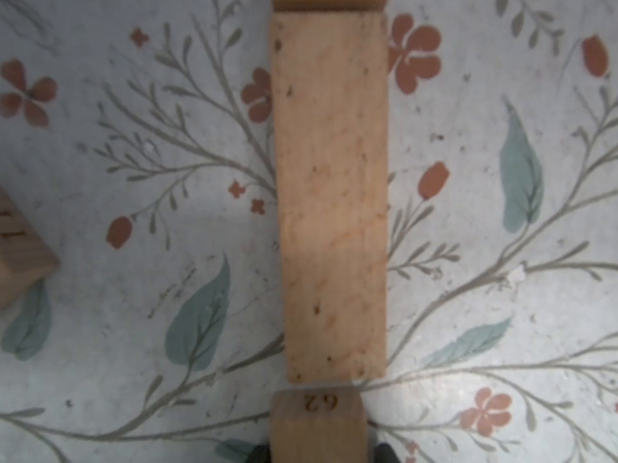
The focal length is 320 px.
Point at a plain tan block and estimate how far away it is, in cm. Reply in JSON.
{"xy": [330, 87], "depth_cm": 6.6}
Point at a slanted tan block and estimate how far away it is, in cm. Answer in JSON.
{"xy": [317, 422], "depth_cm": 8.0}
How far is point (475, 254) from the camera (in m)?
0.09
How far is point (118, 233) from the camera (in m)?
0.08
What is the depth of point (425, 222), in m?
0.09
